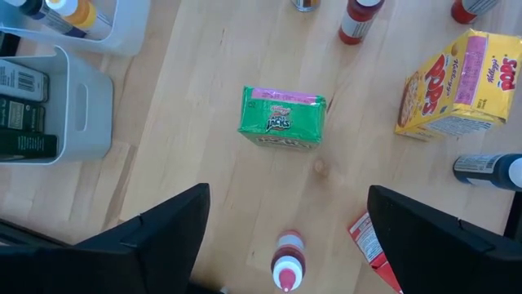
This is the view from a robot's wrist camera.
Sideways bump of the red squeeze bottle @ x=351, y=33 with the gripper: leading edge is left or right, camera view?
Options: left | right
Answer: right
Should a planner that only sees the right half of the picture be able to grasp the yellow cereal box @ x=459, y=90?
Options: yes | no
Answer: yes
